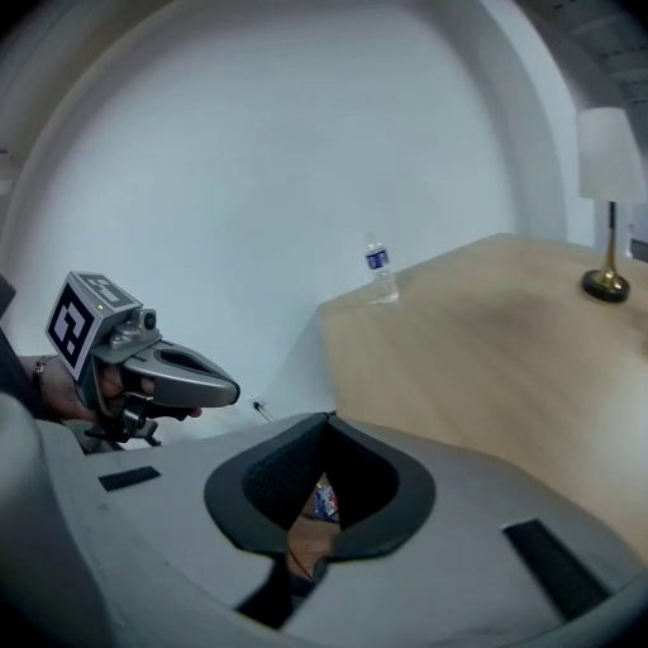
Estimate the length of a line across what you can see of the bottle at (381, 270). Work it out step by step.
True span: about 20.0 cm
Opposite edges: (375, 236), (387, 302)
Apparent span = sqrt((387 - 375)^2 + (302 - 236)^2) = 67 px
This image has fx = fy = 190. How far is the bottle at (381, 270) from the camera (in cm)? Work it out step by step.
Distance = focal length * true span / apparent span = 190 * 20.0 / 67 = 56.7 cm
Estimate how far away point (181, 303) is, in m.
0.72
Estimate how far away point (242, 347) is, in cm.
84.3
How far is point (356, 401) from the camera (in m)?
0.31
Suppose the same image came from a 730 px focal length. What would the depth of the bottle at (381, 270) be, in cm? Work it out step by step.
Distance = focal length * true span / apparent span = 730 * 20.0 / 67 = 217.9 cm
